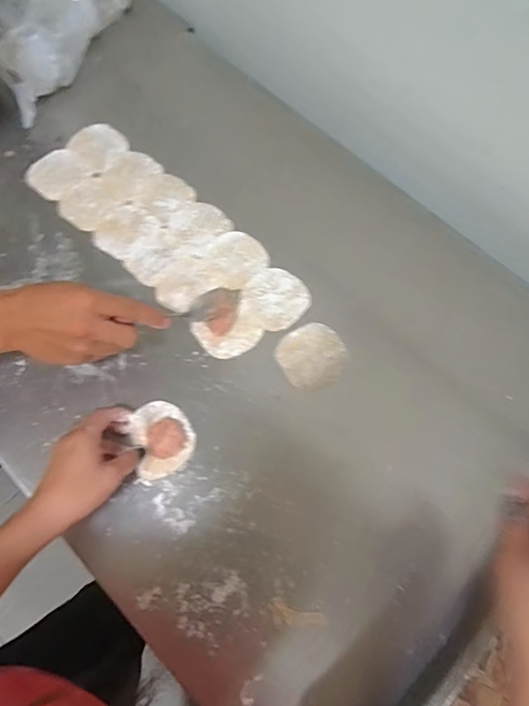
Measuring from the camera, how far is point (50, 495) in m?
0.396

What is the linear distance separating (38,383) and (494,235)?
0.776 metres

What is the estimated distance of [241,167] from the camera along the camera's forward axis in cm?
81.4

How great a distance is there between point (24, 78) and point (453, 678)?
2.828 ft

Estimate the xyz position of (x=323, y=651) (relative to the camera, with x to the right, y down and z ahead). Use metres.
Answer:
(0.056, 0.286, 0.450)

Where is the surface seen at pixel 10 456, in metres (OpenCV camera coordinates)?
(-0.273, 0.111, 0.498)

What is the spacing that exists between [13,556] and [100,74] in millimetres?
691

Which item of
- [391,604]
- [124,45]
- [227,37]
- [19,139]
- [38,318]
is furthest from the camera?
[227,37]

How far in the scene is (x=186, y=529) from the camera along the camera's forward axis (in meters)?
0.485

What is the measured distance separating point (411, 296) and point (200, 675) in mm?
637

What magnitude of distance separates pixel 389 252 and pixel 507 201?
0.220 metres

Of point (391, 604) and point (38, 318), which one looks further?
point (391, 604)

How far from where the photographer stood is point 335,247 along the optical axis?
87.1 cm

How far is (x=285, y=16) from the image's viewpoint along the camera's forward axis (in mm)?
1087

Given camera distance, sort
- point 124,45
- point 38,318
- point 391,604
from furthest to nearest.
point 124,45 > point 391,604 > point 38,318

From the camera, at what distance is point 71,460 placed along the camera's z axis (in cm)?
41.9

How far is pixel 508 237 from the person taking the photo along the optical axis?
819mm

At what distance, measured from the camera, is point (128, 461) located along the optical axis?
461 millimetres

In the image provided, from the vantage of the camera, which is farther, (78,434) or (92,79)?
(92,79)

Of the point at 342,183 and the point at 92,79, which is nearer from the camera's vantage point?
the point at 92,79

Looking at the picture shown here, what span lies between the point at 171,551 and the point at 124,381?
19.3 centimetres

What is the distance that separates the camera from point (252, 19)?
110.7 cm

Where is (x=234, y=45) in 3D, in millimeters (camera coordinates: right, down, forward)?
(-75, -772, 1156)
